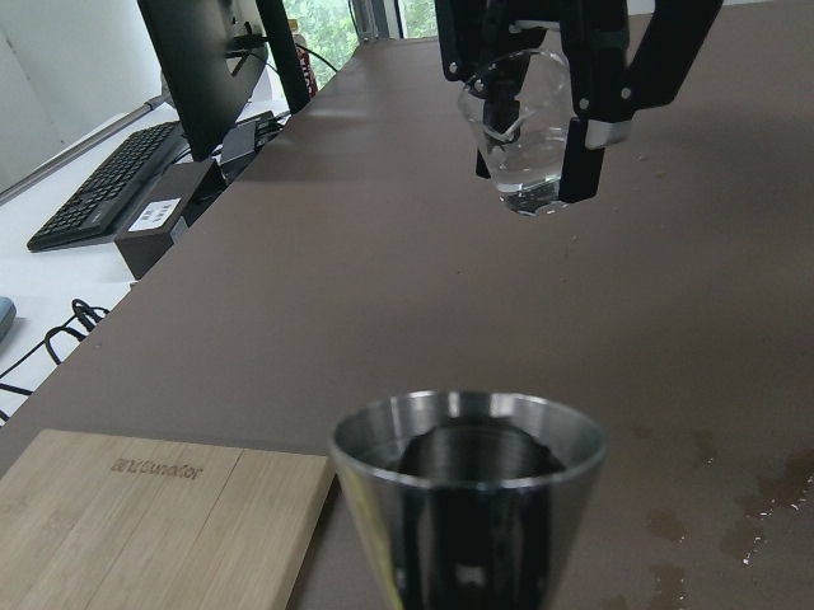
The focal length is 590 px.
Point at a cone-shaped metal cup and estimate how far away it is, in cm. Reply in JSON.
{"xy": [464, 456], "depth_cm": 12.6}
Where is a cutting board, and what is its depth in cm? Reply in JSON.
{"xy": [117, 521], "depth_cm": 37.3}
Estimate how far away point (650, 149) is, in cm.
66.6
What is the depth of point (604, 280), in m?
0.50
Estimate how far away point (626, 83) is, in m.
0.24
